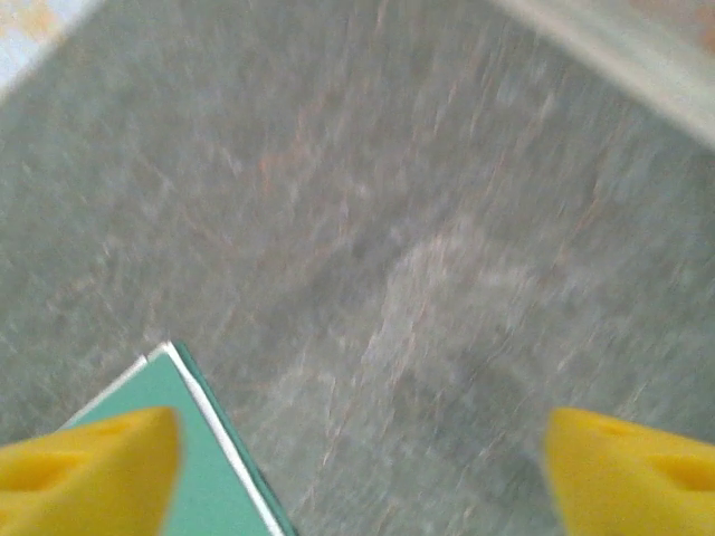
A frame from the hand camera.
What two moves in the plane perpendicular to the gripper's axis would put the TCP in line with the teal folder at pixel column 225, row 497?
left by 9.0 cm; down by 18.7 cm
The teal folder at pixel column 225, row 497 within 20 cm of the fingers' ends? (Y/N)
N
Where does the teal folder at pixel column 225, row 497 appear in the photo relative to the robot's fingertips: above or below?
below
